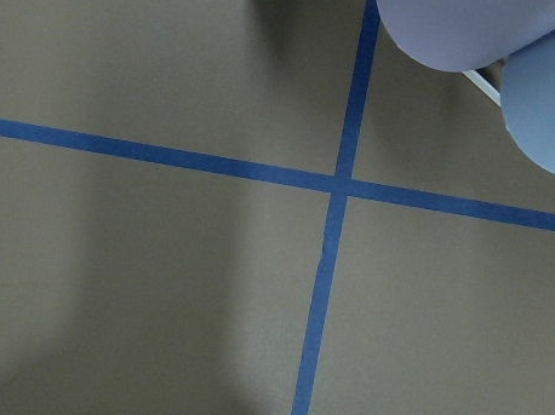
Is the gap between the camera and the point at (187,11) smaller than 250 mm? no
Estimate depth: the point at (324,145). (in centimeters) That's 32.4 cm.
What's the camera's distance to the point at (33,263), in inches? Maybe 13.5 in.
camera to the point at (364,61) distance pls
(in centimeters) Somewhere near 31.8 cm.
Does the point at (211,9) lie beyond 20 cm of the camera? yes
